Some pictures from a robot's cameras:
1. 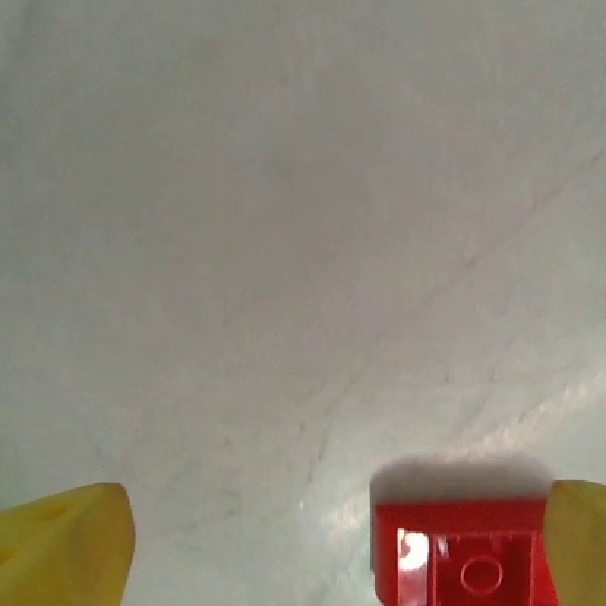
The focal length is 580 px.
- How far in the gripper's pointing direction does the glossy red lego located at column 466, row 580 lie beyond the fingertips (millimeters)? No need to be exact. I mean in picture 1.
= 51
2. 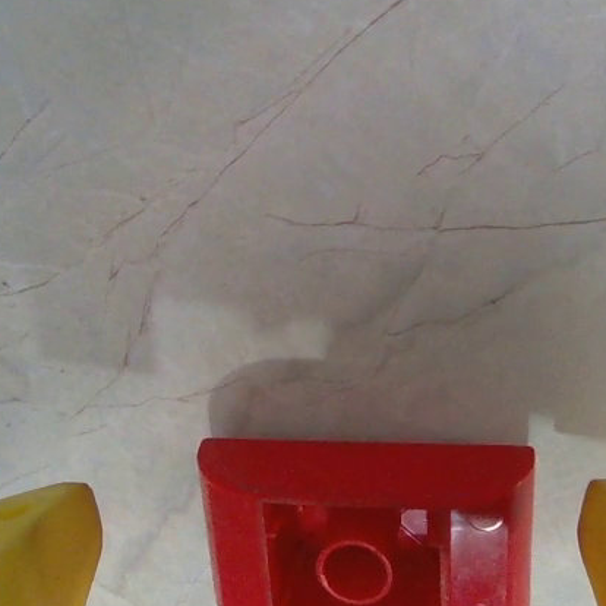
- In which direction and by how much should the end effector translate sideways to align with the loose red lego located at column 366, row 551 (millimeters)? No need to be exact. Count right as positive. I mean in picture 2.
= +5
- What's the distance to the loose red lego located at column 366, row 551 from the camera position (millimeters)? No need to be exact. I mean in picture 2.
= 100
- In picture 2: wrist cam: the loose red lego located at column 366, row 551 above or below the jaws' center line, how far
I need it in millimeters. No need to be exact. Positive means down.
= +11
